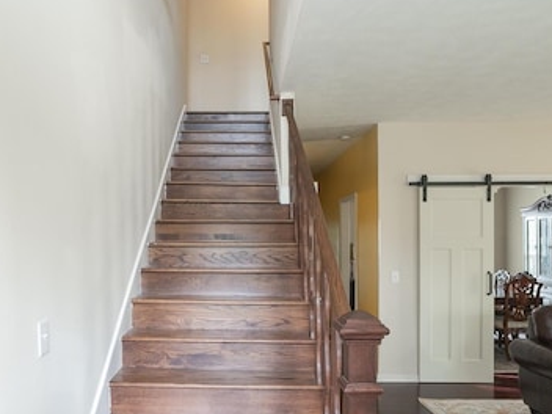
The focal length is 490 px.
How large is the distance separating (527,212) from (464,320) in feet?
14.1

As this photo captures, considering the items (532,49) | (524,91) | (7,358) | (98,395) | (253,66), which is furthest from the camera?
(253,66)

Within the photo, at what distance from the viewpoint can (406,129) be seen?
545 cm

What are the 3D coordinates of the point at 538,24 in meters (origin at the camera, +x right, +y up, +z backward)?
(1.48, 1.03, -3.12)

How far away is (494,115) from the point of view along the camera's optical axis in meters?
5.23

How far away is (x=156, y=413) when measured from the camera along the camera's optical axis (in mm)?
2384

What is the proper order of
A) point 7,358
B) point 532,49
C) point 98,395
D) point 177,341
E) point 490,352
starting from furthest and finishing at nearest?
point 490,352
point 532,49
point 177,341
point 98,395
point 7,358

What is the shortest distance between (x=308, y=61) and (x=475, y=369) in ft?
12.3

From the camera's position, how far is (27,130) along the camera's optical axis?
58.3 inches

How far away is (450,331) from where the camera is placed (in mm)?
5279

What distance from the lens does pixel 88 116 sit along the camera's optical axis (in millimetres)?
2118

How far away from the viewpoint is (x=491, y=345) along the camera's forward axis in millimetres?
5351

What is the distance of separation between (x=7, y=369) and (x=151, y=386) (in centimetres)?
120

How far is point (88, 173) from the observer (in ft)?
6.90

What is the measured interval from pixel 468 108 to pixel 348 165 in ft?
6.74

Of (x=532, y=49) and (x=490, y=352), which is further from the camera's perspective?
(x=490, y=352)

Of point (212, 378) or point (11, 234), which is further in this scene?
point (212, 378)

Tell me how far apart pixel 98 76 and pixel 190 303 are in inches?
55.7

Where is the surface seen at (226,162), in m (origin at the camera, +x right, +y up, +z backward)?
(-0.49, 0.42, -4.78)

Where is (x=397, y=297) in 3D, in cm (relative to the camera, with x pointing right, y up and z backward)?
(126, -96, -530)

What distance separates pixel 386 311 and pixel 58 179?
4.20 meters

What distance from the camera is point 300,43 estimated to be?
323 cm

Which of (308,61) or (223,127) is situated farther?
(223,127)
